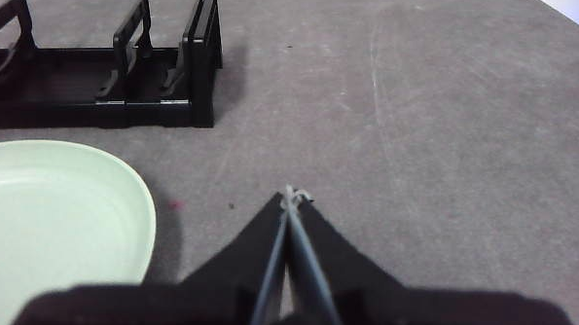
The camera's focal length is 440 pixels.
How far does the pale green plate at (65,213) sit to either side of the jaws? Answer: 14.4 cm to the left
How far ahead of your fingertips is the pale green plate, counting only the way the gripper faces? Answer: approximately 13.4 cm
